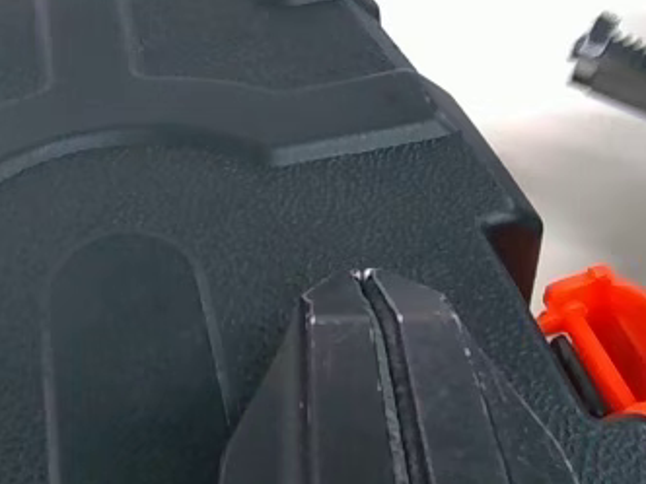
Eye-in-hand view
The range from the camera to the black tool case at (10, 195) is 11.9 centimetres.
Pixel (506, 269) sits 11.9 centimetres from the camera.
Measured from the camera, the closer of pixel (92, 378) and pixel (501, 2) is pixel (92, 378).
The depth of pixel (368, 137) is 12.8 centimetres.
